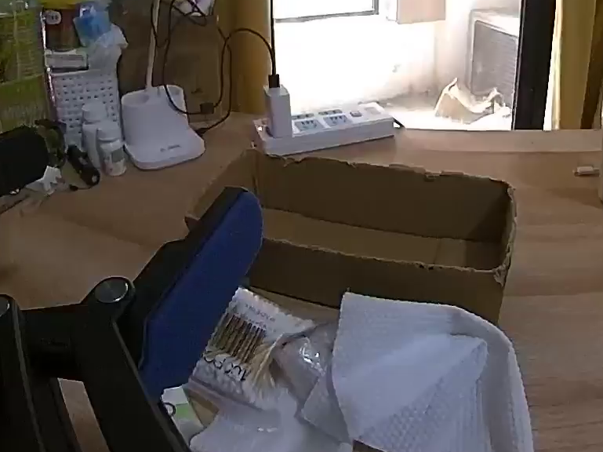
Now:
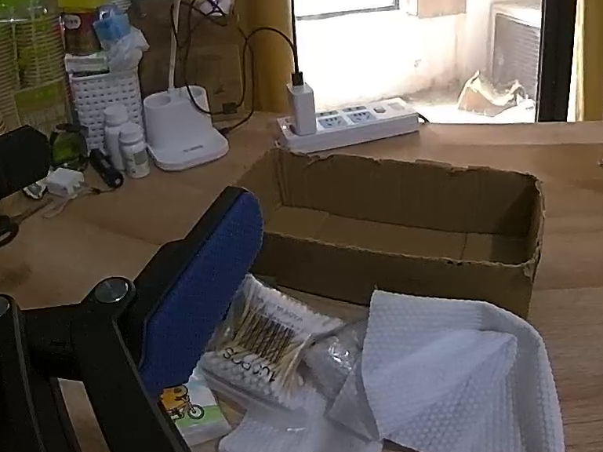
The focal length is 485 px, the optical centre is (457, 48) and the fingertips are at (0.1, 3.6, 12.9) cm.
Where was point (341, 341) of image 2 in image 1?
[312, 342]
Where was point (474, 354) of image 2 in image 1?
[445, 358]
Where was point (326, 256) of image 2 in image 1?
[299, 258]
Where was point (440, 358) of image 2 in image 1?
[411, 361]
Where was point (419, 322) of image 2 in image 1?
[391, 326]
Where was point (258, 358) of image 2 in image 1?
[230, 357]
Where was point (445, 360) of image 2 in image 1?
[417, 363]
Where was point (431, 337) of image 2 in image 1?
[402, 340]
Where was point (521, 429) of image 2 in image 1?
[491, 434]
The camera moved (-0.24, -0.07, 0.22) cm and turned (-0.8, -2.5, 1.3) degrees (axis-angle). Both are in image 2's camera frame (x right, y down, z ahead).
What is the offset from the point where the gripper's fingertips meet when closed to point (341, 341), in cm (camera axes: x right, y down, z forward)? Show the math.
Same point in image 1: (312, 342)
Lens distortion: too large to triangulate
Estimated depth ≈ 25.1 cm
Right of the camera ≈ -7.1 cm
Down from the camera ≈ 18.0 cm
Offset = (right, down, depth) - fingertips = (-7.1, 18.0, 25.1) - (0.1, 3.6, 12.9) = (-7.2, 14.4, 12.2) cm
If I closed now, would that point be between the fingertips? no
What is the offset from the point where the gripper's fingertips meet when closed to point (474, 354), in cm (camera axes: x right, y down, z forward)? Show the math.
Same point in image 1: (445, 358)
Lens distortion: too large to triangulate
Estimated depth ≈ 24.7 cm
Right of the camera ≈ 1.0 cm
Down from the camera ≈ 18.2 cm
Offset = (right, down, depth) - fingertips = (1.0, 18.2, 24.7) - (0.1, 3.6, 12.9) = (0.9, 14.6, 11.8) cm
If I closed now, would that point be between the fingertips? no
